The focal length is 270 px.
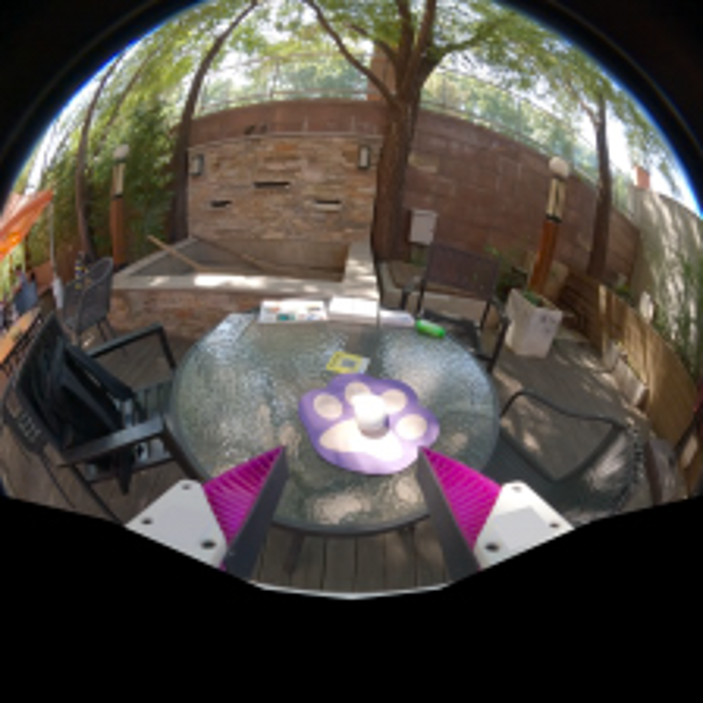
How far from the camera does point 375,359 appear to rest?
27.05 inches

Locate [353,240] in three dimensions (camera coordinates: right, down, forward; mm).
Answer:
(12, -1392, 3272)

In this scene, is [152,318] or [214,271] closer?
[152,318]

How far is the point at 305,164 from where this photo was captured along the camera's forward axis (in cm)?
273.4

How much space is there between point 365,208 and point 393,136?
39.88 inches

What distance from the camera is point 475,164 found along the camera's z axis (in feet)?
9.080

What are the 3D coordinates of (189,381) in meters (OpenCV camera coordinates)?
(-0.365, 0.069, 0.540)

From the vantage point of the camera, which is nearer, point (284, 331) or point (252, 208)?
point (284, 331)

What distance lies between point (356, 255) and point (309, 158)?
4.960ft

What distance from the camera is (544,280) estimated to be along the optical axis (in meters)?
2.347

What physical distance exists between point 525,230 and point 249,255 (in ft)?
13.200

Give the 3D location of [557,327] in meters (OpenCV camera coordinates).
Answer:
(1.952, -0.216, 2.067)

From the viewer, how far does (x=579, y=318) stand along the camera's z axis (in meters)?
3.023

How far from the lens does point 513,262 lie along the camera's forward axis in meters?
3.478

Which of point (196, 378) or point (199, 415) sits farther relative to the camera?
point (196, 378)

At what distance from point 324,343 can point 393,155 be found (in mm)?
2882

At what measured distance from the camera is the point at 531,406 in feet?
5.225

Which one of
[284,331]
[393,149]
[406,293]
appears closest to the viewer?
[284,331]

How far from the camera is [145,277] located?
6.142 feet

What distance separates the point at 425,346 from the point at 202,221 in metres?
3.787

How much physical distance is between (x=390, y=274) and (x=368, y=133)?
1863mm

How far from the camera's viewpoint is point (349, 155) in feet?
8.714

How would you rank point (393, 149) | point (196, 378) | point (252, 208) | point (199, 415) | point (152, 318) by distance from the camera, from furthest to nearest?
point (252, 208)
point (393, 149)
point (152, 318)
point (196, 378)
point (199, 415)
